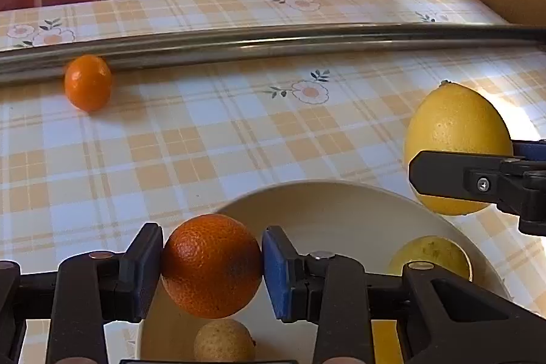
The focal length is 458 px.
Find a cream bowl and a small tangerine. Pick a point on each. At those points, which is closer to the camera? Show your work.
Cream bowl: at (314, 196), depth ≈ 25.0 cm
Small tangerine: at (89, 91), depth ≈ 30.5 cm
Compare the depths: 25.0 < 30.5
Answer: cream bowl
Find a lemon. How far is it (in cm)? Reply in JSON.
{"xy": [459, 135], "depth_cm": 17.7}
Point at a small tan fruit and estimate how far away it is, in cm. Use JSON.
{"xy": [222, 340], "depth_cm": 17.9}
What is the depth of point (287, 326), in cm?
20.8
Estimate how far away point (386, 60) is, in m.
0.409
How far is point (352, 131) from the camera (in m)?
0.330
